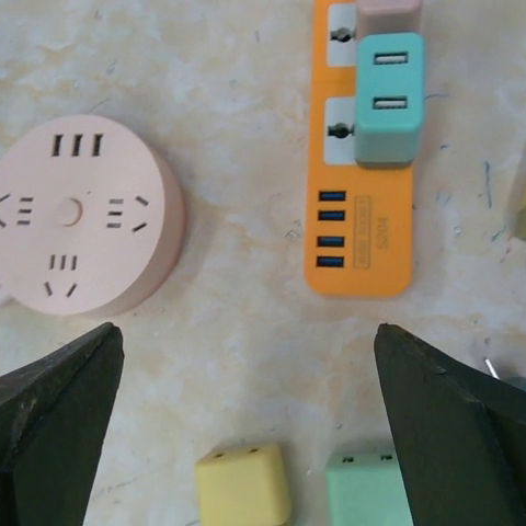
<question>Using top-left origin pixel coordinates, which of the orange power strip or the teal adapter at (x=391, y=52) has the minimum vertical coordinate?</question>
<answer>the teal adapter</answer>
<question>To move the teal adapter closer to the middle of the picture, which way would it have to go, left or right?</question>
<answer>left</answer>
